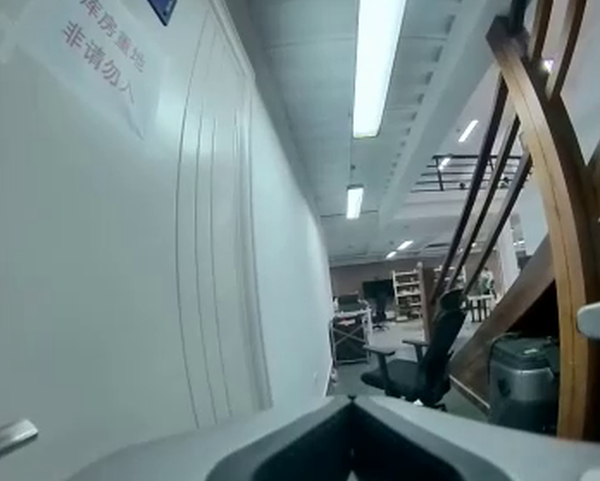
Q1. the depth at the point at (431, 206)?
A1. 322.2 cm

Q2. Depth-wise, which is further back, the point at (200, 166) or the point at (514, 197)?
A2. the point at (514, 197)

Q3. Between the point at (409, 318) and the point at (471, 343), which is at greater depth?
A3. the point at (409, 318)

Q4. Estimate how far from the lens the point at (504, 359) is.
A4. 98.5 cm

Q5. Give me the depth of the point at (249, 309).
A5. 81.1 cm

